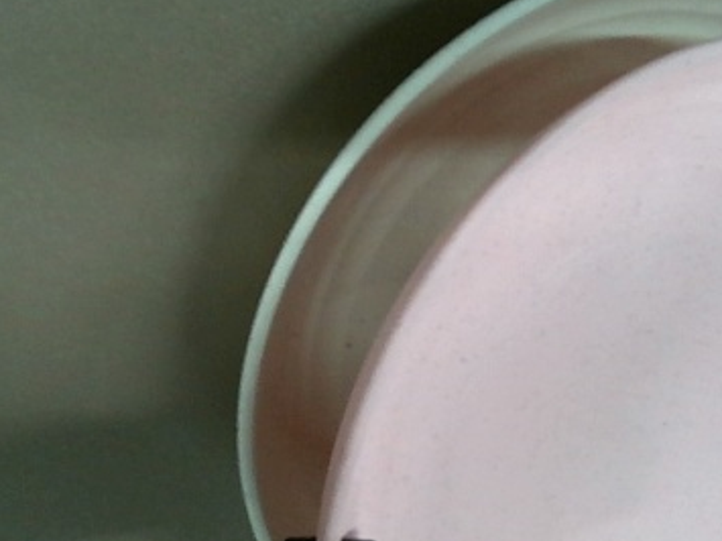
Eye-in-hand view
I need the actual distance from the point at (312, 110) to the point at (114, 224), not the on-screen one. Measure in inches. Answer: 1.8 inches
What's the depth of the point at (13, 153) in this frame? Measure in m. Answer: 0.150 metres
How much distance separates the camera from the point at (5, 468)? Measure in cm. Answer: 17.0 centimetres
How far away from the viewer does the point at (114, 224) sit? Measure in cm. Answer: 15.9 centimetres
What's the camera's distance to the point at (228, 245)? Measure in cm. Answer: 16.7 centimetres
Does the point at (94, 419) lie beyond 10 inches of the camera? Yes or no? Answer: No
